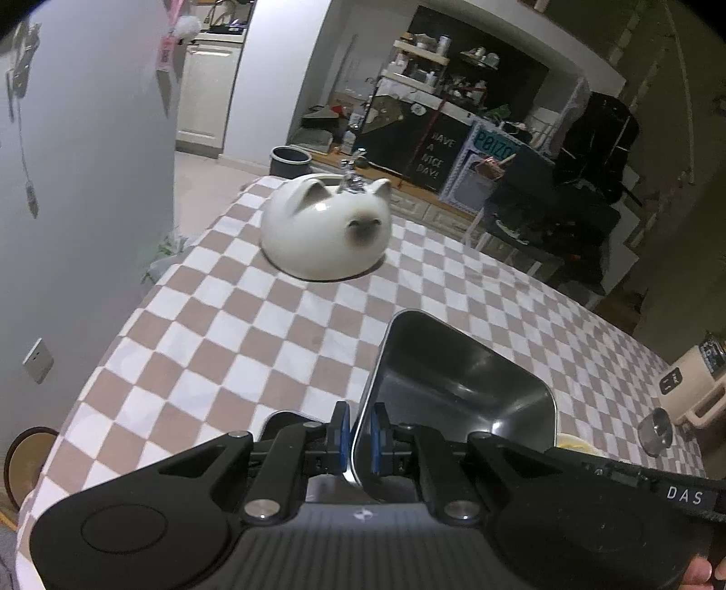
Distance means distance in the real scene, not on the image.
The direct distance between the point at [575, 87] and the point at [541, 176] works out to 64 centimeters.
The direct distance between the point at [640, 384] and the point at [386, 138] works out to 188 centimeters.
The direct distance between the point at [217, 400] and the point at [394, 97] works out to 201 centimeters.
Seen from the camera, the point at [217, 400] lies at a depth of 28 centimeters.
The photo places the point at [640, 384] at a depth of 57 centimeters.
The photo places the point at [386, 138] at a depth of 184 centimeters.
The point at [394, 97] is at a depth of 165 centimeters.
